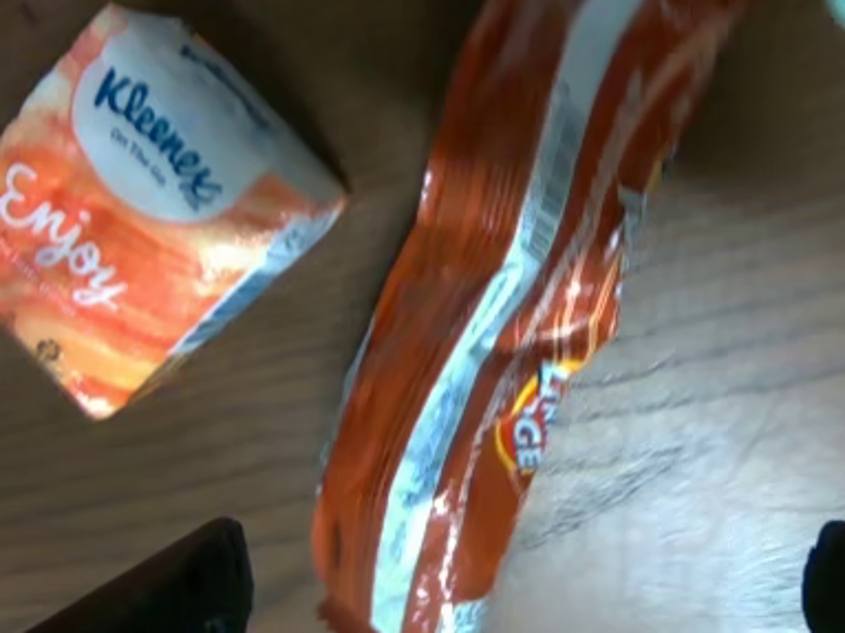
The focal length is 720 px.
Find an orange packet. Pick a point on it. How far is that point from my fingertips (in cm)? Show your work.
Where the fingertips would meet: pixel (515, 563), depth ≈ 9.5 cm
Orange packet: pixel (146, 199), depth ≈ 13.5 cm
Ahead = object depth − fingertip depth = 13.5 − 9.5 = 4.0 cm
Right of the fingertips ≈ -7.0 cm
Down from the fingertips ≈ -5.4 cm
Total distance = √(ahead² + right² + down²) = √(4.0² + (-7.0)² + (-5.4)²) = 9.7 cm
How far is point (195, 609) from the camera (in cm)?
8.4
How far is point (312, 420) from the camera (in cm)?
17.7
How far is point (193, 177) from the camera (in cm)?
13.3
